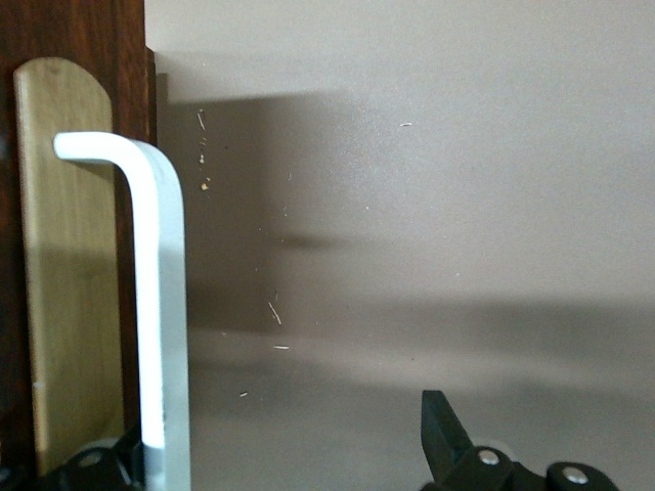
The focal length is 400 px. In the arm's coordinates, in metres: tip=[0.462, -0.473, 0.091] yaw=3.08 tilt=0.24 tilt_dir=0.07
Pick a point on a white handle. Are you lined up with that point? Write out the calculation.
White handle: at (164, 306)
Going straight down, the gripper lands at: (350, 326)
Offset right in the picture ≈ -0.022 m
Offset up in the picture ≈ 0.054 m
Picture right, in the arm's axes = (cos(yaw), sin(yaw)) = (cos(3.08), sin(3.08)) = (-0.998, 0.062)
Picture up, in the arm's axes = (-sin(yaw), cos(yaw)) = (-0.062, -0.998)
Move = offset right · picture right + offset up · picture up = -0.022 · (-0.998, 0.062) + 0.054 · (-0.062, -0.998) = (0.019, -0.055) m
New position = tip + move = (0.462, -0.473) + (0.019, -0.055) = (0.481, -0.528) m
Length of the move = √(0.019² + (-0.055)²) = 0.058 m
Lined up (within 0.02 m)? 0.058 ≥ 0.02, so no
